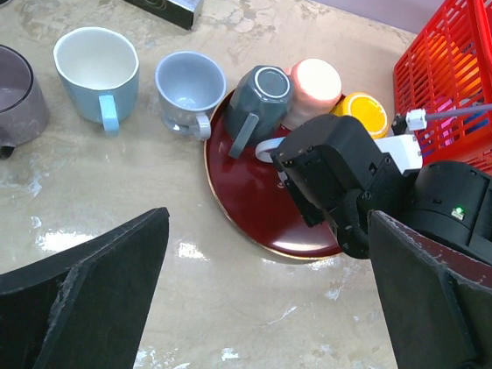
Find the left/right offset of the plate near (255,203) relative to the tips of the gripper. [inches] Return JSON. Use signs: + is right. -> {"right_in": -1.3}
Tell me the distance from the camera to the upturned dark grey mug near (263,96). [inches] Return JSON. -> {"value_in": 16.7}
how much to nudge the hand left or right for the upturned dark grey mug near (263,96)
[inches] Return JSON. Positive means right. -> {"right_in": -0.7}
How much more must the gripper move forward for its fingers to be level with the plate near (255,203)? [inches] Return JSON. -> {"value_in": 7.9}
